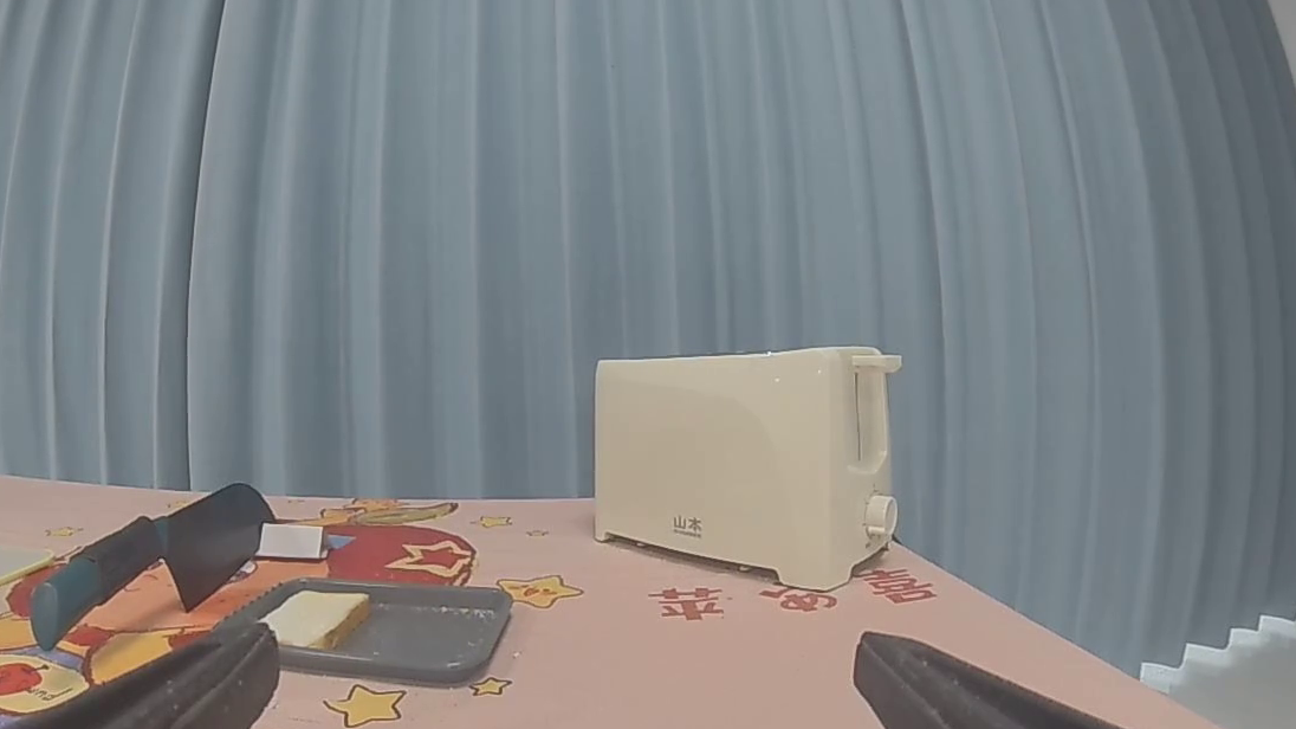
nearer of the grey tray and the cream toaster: The grey tray
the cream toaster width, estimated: 15 cm
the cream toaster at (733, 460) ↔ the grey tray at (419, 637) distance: 24 cm
